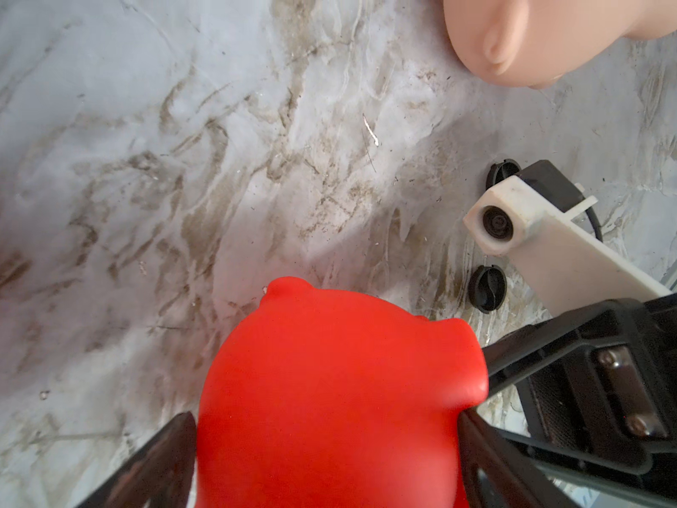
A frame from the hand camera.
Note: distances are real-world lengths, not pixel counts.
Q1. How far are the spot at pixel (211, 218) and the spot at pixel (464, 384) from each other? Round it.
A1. I'd say 13 centimetres.

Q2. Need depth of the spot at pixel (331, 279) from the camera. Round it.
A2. It's about 17 centimetres away.

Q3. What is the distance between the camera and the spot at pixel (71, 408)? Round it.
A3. About 12 centimetres.

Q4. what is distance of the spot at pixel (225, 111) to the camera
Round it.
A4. It's roughly 14 centimetres from the lens.

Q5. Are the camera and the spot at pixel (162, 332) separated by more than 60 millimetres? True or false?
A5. True.

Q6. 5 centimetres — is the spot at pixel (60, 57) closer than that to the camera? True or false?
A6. False.

